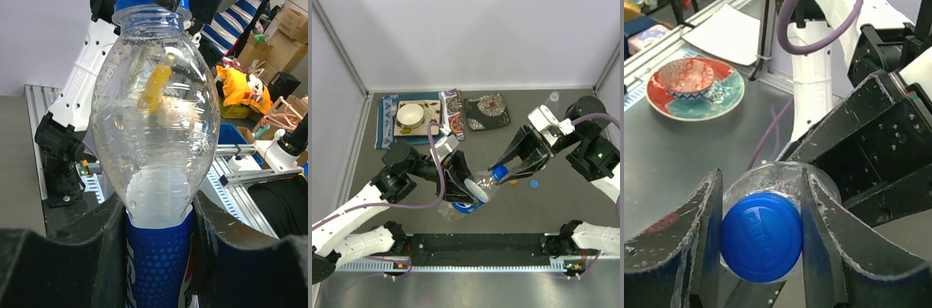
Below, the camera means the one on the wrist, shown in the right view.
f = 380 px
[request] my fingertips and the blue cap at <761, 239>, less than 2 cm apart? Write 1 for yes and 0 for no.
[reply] 0
